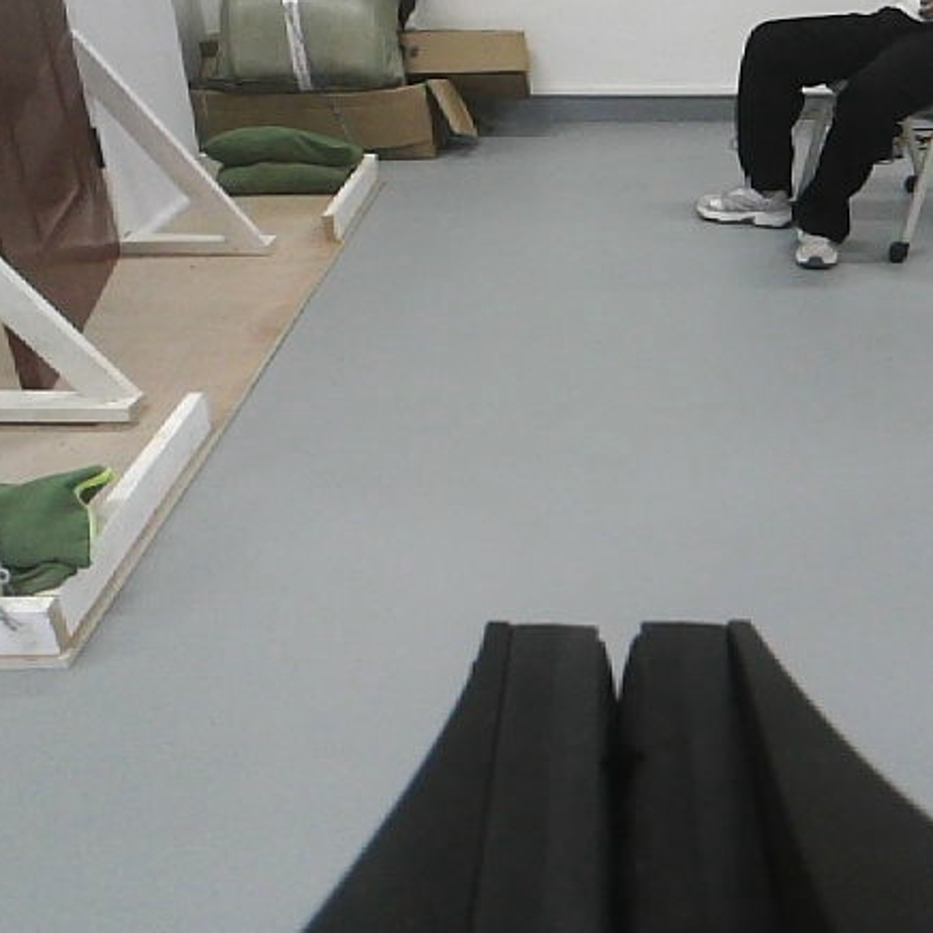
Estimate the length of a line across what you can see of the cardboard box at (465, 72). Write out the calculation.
Actual size ≈ 23.1 cm
Endpoints: (465, 31), (465, 97)
Size in the image = 97 - 31 = 66 px
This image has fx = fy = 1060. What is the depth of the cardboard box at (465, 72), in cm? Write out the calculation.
Distance from the camera = focal length * actual size / size in the image = 1060 * 23.1 / 66 = 371.0 cm
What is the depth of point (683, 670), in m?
0.13
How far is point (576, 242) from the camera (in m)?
3.00
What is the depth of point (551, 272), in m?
2.80
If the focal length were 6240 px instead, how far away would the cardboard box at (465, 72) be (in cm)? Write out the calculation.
Distance from the camera = focal length * actual size / size in the image = 6240 * 23.1 / 66 = 2184.0 cm
